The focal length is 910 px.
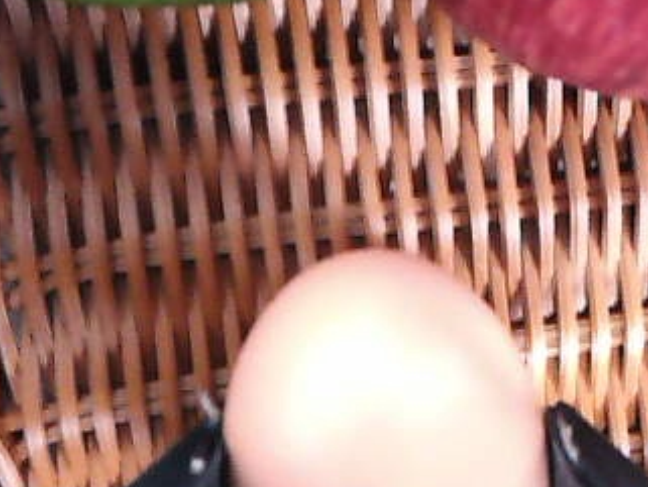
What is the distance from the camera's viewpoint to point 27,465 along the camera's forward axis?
151 millimetres

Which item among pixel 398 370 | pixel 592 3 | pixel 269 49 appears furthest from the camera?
pixel 269 49

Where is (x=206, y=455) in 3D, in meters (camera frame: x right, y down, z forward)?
(-0.014, 0.026, 0.114)

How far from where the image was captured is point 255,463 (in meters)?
0.113

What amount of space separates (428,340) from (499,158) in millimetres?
40

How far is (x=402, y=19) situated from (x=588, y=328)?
5.7 cm

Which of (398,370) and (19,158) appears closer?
(398,370)

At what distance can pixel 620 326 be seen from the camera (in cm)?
14.5

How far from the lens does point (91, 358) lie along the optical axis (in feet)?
0.481

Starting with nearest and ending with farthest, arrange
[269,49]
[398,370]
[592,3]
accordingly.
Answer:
[592,3] < [398,370] < [269,49]

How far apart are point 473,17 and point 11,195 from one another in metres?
0.080

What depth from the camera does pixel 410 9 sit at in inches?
5.25

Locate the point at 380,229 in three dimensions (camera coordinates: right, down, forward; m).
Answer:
(0.009, -0.002, 0.141)

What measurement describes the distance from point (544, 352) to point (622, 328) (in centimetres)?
1.3

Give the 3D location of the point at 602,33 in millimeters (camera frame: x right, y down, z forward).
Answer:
(25, -19, 80)

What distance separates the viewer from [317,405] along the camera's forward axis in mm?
109

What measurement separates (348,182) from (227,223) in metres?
0.019

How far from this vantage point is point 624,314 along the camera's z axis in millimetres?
144

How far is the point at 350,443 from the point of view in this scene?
10.8cm

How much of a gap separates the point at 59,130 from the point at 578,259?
3.18 inches

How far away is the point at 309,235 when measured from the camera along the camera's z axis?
141mm

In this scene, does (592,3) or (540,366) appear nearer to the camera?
(592,3)

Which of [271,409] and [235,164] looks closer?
[271,409]
